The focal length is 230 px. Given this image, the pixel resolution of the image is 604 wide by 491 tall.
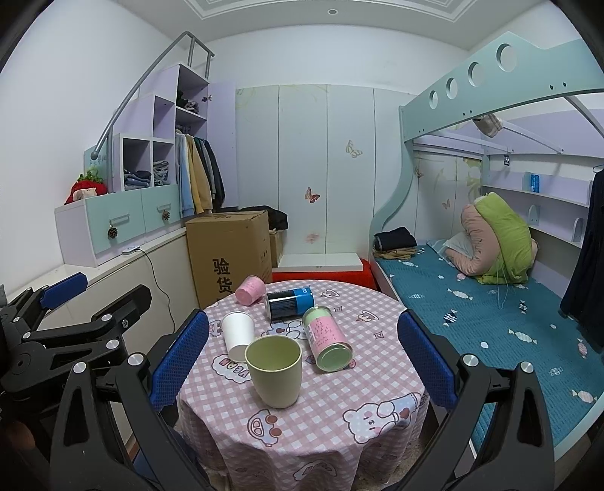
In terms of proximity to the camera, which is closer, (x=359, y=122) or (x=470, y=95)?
(x=470, y=95)

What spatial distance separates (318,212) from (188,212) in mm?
1023

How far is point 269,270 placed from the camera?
1556mm

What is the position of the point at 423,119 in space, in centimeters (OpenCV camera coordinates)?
(81.1, -83.7, 122.9)

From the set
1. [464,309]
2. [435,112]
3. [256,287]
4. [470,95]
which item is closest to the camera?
[256,287]

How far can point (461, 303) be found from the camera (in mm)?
1001

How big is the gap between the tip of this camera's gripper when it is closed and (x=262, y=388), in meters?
0.23

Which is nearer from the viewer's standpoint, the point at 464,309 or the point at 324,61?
the point at 464,309

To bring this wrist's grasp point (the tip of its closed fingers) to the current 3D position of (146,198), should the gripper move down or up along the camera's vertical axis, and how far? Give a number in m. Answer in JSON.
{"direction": "up", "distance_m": 0.289}

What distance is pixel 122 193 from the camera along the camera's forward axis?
0.85 meters

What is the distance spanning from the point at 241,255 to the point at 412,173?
1.50 m

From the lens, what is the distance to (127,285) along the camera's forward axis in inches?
31.10

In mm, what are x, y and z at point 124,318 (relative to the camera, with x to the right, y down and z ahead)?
(-99, 41, 97)

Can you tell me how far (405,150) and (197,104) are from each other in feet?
5.80

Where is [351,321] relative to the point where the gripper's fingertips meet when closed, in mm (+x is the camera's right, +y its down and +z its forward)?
(118, 145, 400)

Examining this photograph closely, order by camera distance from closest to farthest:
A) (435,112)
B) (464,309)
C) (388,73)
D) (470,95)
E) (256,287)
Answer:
(256,287) → (470,95) → (464,309) → (435,112) → (388,73)

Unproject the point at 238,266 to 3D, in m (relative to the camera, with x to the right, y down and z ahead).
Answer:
(-0.364, 0.117, 1.303)

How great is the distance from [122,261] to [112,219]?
0.21 m

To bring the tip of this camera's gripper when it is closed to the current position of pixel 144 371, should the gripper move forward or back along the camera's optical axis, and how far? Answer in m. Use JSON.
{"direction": "back", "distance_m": 0.067}

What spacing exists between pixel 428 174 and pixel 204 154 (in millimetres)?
1827

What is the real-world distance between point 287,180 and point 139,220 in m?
1.20

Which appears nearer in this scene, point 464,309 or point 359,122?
point 464,309

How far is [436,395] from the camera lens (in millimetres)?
66

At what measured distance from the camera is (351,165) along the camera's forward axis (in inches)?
70.61

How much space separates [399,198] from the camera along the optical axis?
181.2 centimetres

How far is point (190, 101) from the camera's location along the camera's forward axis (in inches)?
55.66

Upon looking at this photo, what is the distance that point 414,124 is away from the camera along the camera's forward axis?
1382mm
